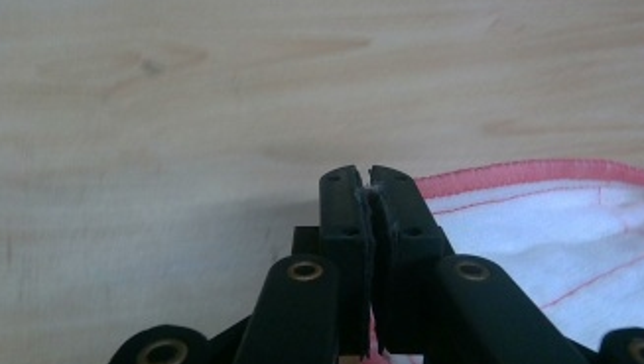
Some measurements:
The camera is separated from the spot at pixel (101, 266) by 13 cm.
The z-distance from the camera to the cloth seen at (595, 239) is 16 cm.
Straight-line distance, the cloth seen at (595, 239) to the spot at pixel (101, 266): 18 cm.
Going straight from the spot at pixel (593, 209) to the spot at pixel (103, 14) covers 21 cm.
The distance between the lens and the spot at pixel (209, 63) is 17 cm.
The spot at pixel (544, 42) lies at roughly 21 cm from the camera.
